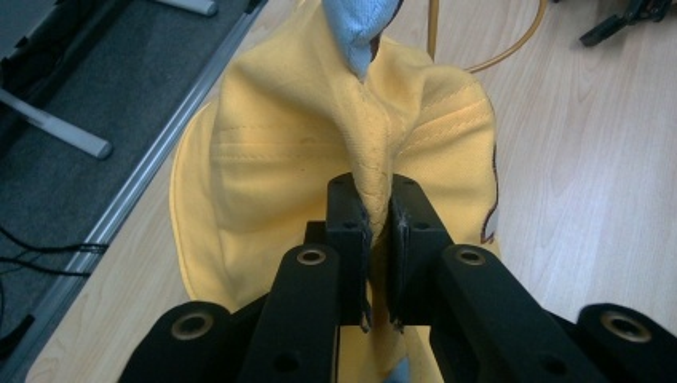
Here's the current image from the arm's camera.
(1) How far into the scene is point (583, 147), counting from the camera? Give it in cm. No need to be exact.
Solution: 38 centimetres
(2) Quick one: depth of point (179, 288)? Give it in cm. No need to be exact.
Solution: 41 centimetres
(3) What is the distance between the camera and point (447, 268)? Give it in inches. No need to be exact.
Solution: 3 inches
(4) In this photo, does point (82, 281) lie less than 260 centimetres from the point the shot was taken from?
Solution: yes
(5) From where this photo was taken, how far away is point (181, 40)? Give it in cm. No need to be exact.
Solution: 146 centimetres
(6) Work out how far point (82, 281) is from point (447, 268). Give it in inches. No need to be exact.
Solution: 54 inches
